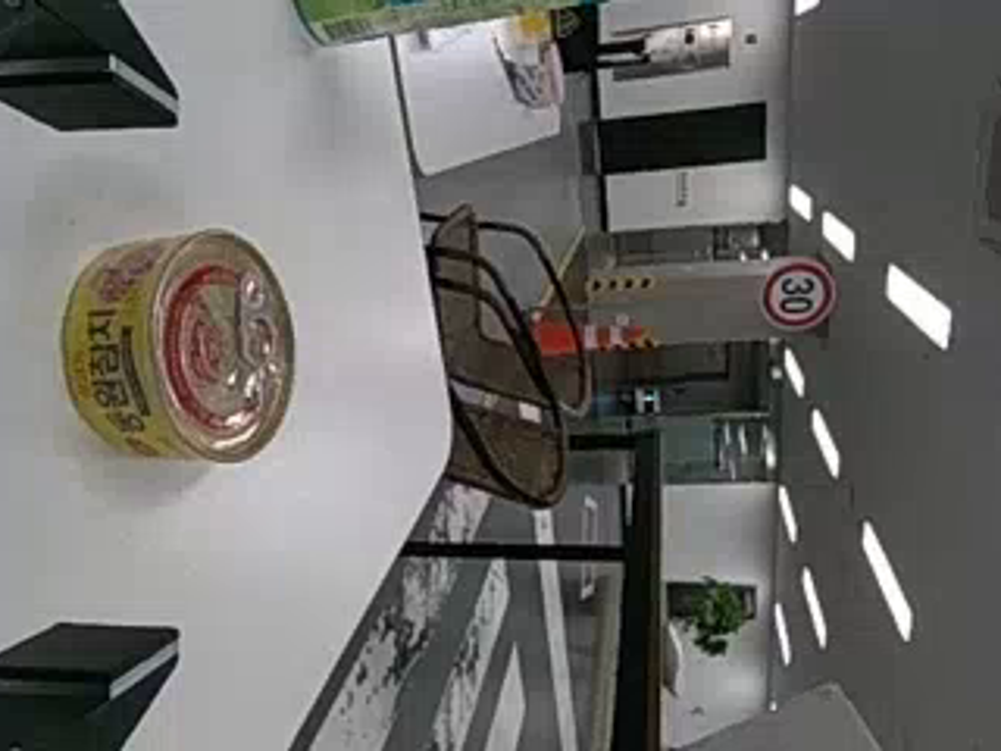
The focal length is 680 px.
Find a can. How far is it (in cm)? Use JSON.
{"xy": [176, 339], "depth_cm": 20.0}
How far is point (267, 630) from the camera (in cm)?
29.0
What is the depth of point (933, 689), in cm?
452.3
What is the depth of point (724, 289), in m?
5.686
